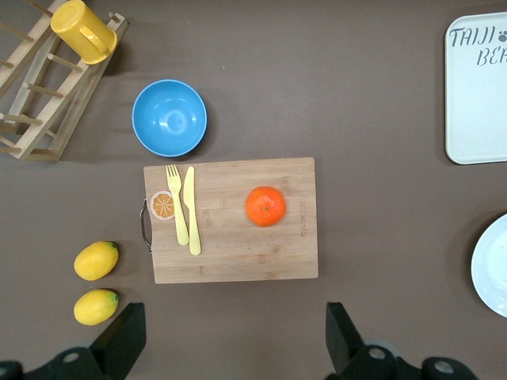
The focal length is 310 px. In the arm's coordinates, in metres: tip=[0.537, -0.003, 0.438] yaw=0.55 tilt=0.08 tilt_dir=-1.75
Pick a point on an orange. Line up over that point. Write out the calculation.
Orange: pixel (264, 203)
Spot straight below the gripper: (261, 197)
Error right in the image ≈ 0.007 m
Error up in the image ≈ -0.010 m
Image right, in the arm's axes = (cos(yaw), sin(yaw)) = (cos(0.55), sin(0.55)) = (0.853, 0.523)
Image up, in the arm's axes = (-sin(yaw), cos(yaw)) = (-0.523, 0.853)
Move = error right × image right + error up × image up = 0.007 × (0.853, 0.523) + (-0.010) × (-0.523, 0.853) = (0.011, -0.005) m
Target = tip + move = (0.537, -0.003) + (0.011, -0.005) = (0.548, -0.008) m
Distance to move = √(0.011² + (-0.005)²) = 0.012 m
Already lined up (within 0.02 m)? 0.012 < 0.02, so yes
